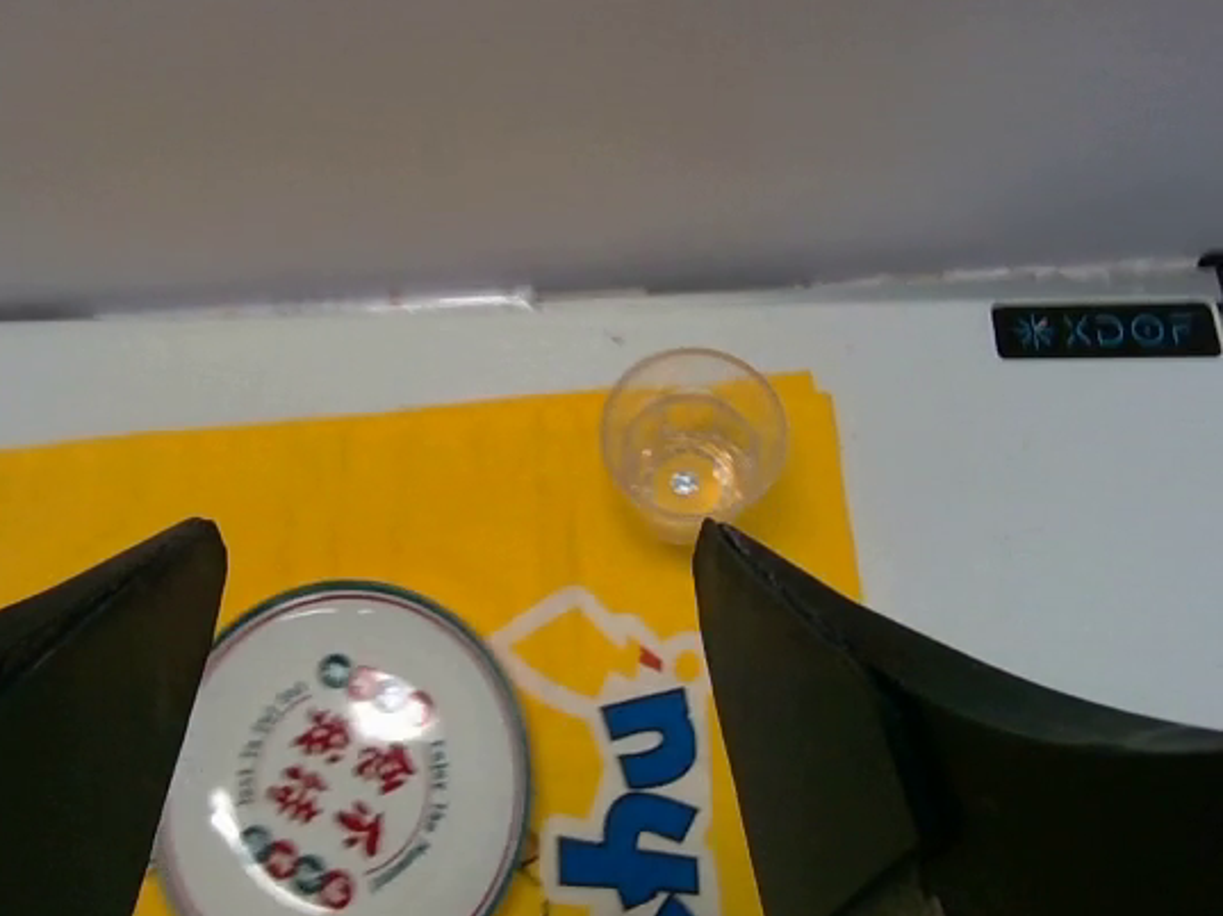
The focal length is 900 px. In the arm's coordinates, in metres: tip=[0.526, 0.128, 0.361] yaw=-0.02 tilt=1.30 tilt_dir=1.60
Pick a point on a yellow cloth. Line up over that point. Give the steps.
Yellow cloth: at (481, 509)
Going straight down, the gripper lands at: (605, 734)
Error right in the picture ≈ -0.062 m
Error up in the picture ≈ 0.121 m
Picture right, in the arm's axes = (cos(yaw), sin(yaw)) = (cos(-0.02), sin(-0.02)) = (1.000, -0.020)
Picture up, in the arm's axes = (-sin(yaw), cos(yaw)) = (0.020, 1.000)
Move = error right × picture right + error up × picture up = -0.062 × (1.000, -0.020) + 0.121 × (0.020, 1.000) = (-0.060, 0.122) m
Target = tip + move = (0.526, 0.128) + (-0.060, 0.122) = (0.466, 0.250) m
Distance to move = √((-0.060)² + 0.122²) = 0.136 m
Already lined up (within 0.02 m)? 0.136 ≥ 0.02, so no
